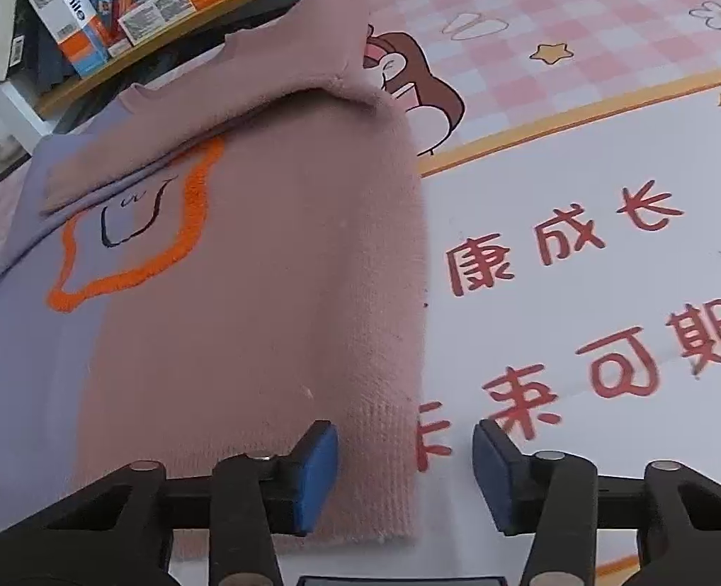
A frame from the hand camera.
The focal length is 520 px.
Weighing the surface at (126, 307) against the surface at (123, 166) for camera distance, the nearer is the surface at (126, 307).
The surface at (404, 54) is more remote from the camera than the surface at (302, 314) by 4.6 inches.
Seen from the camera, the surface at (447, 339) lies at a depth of 7.5 inches.
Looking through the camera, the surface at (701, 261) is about 6.5 inches away.
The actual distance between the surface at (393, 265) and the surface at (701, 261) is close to 4.7 inches.
